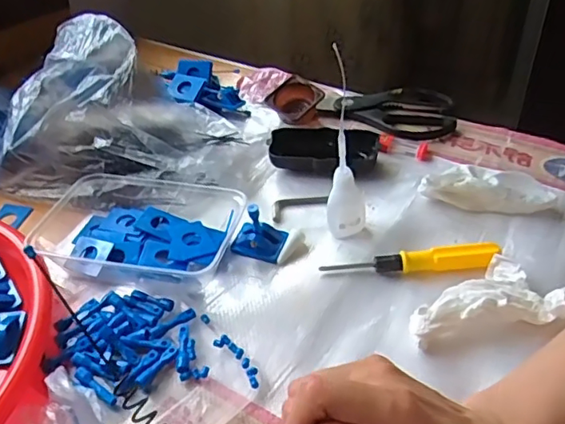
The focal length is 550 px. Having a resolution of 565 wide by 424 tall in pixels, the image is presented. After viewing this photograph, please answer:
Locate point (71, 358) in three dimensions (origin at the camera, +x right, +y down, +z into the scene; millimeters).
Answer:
(-154, 107, 401)

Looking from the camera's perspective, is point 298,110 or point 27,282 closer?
point 27,282

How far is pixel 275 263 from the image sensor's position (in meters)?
0.478

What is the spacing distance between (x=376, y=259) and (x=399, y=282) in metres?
0.026

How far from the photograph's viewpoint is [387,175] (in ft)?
1.847

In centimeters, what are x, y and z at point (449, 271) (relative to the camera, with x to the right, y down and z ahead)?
(13.6, 4.8, 46.3)

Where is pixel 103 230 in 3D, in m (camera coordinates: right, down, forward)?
(-0.163, 0.016, 0.498)

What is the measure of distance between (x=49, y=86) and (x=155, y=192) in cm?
17.3

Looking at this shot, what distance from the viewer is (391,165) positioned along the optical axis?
574mm

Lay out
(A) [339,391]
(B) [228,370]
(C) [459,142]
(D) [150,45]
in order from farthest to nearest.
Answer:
1. (D) [150,45]
2. (C) [459,142]
3. (B) [228,370]
4. (A) [339,391]

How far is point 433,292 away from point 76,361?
0.914ft

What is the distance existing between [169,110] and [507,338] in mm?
407

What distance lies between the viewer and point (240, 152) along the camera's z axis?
56.4 centimetres

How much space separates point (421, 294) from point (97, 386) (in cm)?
25.5

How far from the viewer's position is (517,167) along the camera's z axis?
22.66 inches

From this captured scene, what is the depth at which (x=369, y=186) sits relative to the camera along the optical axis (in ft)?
1.806

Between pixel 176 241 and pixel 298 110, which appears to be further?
pixel 298 110

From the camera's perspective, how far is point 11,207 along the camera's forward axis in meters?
0.550

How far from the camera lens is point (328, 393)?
0.267 metres

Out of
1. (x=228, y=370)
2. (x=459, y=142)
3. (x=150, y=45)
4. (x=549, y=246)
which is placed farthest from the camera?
(x=150, y=45)

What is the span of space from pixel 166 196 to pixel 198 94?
0.164 metres

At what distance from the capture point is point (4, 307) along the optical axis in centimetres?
43.4

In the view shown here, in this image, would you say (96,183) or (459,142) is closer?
(96,183)
